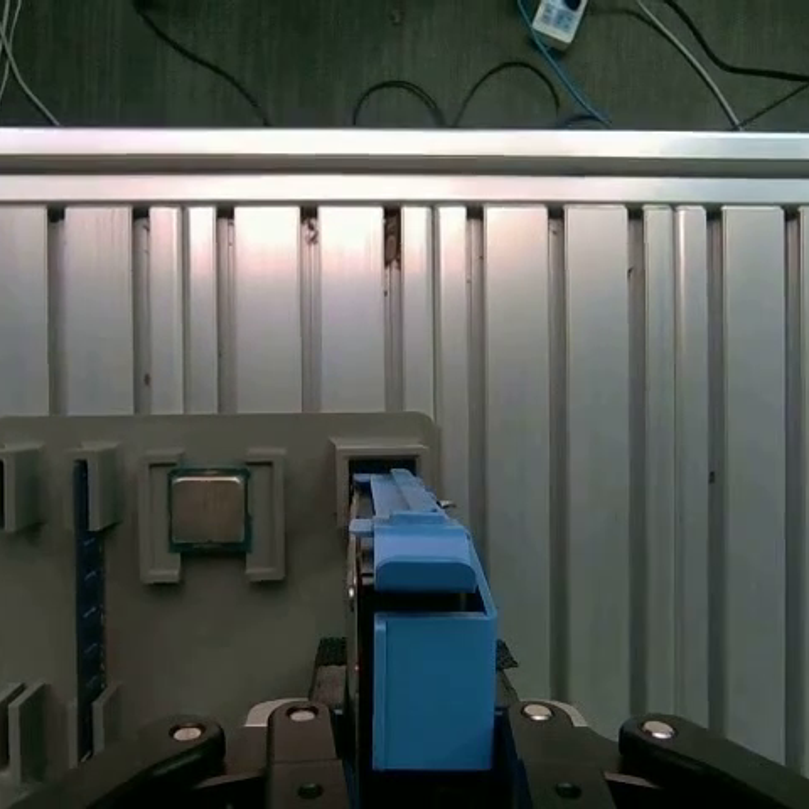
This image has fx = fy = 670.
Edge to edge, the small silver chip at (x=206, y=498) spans three centimetres.
